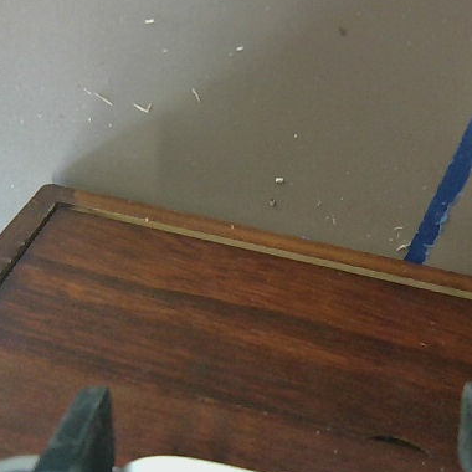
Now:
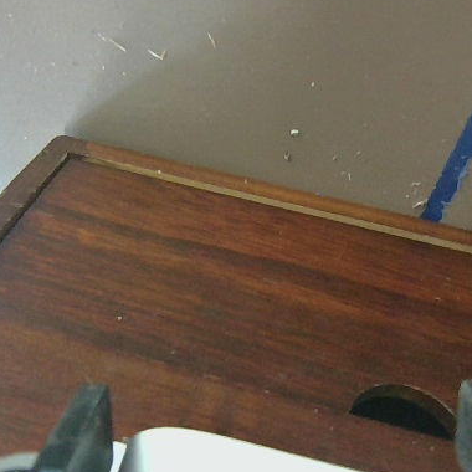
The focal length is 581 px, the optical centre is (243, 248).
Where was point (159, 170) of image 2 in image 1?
[147, 218]
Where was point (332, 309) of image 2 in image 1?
[319, 359]
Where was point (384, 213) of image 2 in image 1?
[368, 256]
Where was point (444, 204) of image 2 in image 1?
[426, 247]
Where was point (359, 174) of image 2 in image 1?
[343, 219]
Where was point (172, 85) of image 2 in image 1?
[157, 136]
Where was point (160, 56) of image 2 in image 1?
[146, 109]
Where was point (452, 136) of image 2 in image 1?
[433, 183]
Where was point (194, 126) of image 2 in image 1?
[180, 174]
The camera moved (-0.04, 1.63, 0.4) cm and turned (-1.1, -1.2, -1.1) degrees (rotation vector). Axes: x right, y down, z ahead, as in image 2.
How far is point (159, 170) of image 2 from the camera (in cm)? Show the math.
Match in image 1: (147, 218)
Lens distortion: small
Without the rotation = (147, 218) rotated by (1.1, 1.2, 1.1) degrees = (160, 205)
Shift in y = 205 - 170 = 35 px
Pixels from centre = 205 - 248 = -43 px
Depth = (focal length · move down - pixels from centre · move ahead) / shift = (581 · 1.63 - (-43) · 0.4) / 35 = (947.03 - (-17.2)) / 35 = 964.23 / 35 = 27.5 cm
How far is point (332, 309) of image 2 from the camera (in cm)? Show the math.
Match in image 1: (319, 359)
Lens distortion: small
Without the rotation = (319, 359) rotated by (1.1, 1.2, 1.1) degrees = (329, 349)
Shift in y = 349 - 309 = 40 px
Pixels from centre = 349 - 248 = 101 px
Depth = (focal length · move down - pixels from centre · move ahead) / shift = (581 · 1.63 - 101 · 0.4) / 40 = (947.03 - 40.4) / 40 = 906.63 / 40 = 22.7 cm
